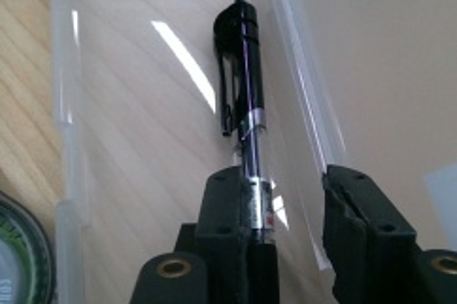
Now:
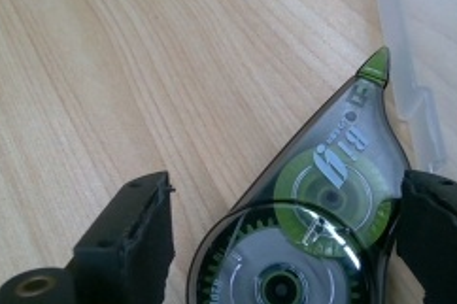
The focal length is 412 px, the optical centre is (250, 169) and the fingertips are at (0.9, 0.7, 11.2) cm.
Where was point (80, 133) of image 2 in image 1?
out of view
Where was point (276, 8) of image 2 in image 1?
out of view
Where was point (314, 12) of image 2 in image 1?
[6, 8]
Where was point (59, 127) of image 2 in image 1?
out of view
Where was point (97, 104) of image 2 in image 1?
out of view
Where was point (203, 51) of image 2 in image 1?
out of view
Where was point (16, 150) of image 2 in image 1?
out of view
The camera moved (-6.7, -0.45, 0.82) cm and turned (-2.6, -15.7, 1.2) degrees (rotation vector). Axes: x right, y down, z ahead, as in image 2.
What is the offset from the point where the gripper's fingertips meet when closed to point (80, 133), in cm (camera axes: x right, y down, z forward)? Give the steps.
Same point in image 1: out of view, so can't triangulate
Estimated depth ≈ 13.6 cm
Right of the camera = (x - centre x) · depth / focal length = (80 - 250) · 13.6 / 412 = -5.6 cm
Down from the camera = (y - centre y) · depth / focal length = (133 - 169) · 13.6 / 412 = -1.2 cm
From the fingertips = (right, down, depth) - fingertips = (-5.6, -1.2, 13.6) - (0.9, 0.7, 11.2) = (-6.5, -1.9, 2.4) cm
Between the fingers? no
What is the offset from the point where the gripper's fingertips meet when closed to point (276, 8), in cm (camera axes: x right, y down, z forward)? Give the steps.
Same point in image 1: out of view, so can't triangulate
Estimated depth ≈ 14.7 cm
Right of the camera = (x - centre x) · depth / focal length = (276 - 250) · 14.7 / 412 = 0.9 cm
Down from the camera = (y - centre y) · depth / focal length = (8 - 169) · 14.7 / 412 = -5.7 cm
From the fingertips = (right, down, depth) - fingertips = (0.9, -5.7, 14.7) - (0.9, 0.7, 11.2) = (0.0, -6.4, 3.5) cm
Between the fingers? no
